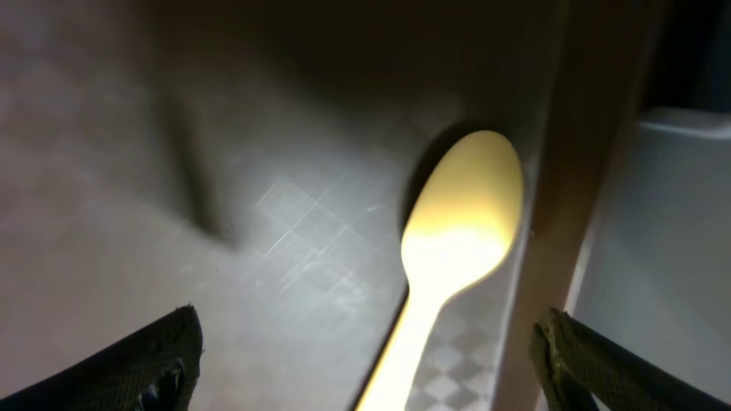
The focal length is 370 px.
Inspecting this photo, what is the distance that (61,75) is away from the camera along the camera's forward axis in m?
0.089

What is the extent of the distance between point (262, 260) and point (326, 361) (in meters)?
0.049

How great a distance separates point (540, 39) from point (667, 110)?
0.038 m

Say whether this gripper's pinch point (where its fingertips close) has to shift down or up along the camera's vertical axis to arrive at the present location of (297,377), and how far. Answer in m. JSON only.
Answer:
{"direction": "down", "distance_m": 0.030}

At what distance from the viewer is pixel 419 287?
11.8 centimetres

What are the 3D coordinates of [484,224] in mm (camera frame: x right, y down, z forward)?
(34, 6, 102)

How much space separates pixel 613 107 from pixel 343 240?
0.084m

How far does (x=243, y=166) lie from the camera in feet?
0.334

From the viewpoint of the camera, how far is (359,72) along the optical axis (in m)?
0.094

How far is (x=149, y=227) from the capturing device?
10.8 cm

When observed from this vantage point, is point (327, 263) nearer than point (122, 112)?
No

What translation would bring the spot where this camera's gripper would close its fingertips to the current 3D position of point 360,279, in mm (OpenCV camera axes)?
(0, -10, 27)

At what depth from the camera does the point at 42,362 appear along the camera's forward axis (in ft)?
0.413

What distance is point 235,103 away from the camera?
0.095 metres

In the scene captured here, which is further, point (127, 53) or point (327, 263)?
point (327, 263)

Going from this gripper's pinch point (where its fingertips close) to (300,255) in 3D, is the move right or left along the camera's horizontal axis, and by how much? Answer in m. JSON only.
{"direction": "left", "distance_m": 0.019}

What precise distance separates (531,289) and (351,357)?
2.70 inches

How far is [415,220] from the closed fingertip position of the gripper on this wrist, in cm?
3.6

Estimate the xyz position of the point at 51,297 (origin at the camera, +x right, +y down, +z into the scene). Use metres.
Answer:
(-0.097, 0.029, 0.115)

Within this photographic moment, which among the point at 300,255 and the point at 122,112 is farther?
the point at 300,255

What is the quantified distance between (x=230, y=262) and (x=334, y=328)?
0.043 meters

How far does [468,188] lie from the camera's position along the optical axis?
0.331 feet

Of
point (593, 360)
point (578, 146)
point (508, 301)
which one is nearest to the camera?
point (593, 360)

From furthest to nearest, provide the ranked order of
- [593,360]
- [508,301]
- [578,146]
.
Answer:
[508,301]
[578,146]
[593,360]

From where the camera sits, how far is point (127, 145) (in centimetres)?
9.7

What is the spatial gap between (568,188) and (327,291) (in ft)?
0.266

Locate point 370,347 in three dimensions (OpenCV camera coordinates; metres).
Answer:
(0.003, 0.053, 0.135)
